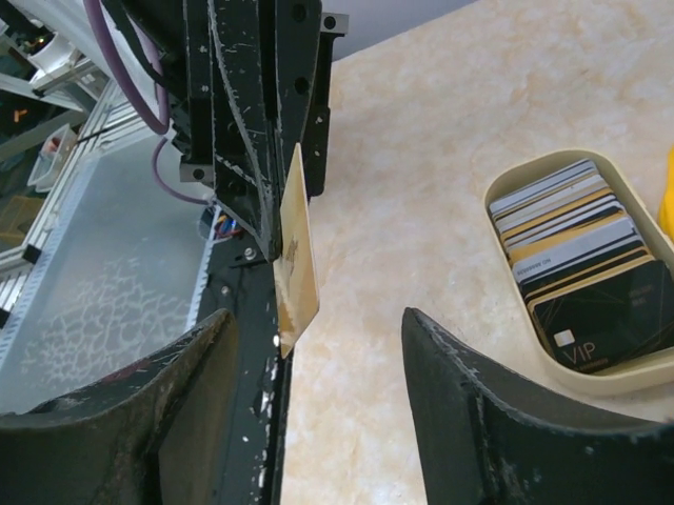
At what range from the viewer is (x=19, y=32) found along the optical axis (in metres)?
1.260

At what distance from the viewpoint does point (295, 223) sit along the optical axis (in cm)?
15.8

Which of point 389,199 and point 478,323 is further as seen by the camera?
point 389,199

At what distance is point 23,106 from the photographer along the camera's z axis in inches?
116.60

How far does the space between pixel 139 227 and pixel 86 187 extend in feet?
0.811

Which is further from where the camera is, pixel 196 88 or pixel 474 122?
pixel 474 122

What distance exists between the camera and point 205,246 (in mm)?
576

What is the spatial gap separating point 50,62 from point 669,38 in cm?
141.8

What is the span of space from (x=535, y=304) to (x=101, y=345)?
1.644ft

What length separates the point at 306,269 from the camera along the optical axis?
137 mm

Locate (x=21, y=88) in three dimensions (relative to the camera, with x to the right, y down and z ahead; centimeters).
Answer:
(-185.6, -96.4, 263.5)

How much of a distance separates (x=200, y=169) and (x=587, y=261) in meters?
0.266

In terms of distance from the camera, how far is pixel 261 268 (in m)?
0.510

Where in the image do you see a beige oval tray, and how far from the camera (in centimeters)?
(515,179), 38.2 centimeters

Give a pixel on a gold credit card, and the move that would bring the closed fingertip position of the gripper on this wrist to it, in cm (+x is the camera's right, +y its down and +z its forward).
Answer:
(297,253), offset (-0.7, -2.1, 0.2)

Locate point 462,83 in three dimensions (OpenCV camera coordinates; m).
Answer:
(0.148, -0.199, 0.537)

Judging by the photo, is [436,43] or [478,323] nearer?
[478,323]

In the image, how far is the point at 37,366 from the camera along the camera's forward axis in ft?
1.952

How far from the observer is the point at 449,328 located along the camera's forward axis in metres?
0.378
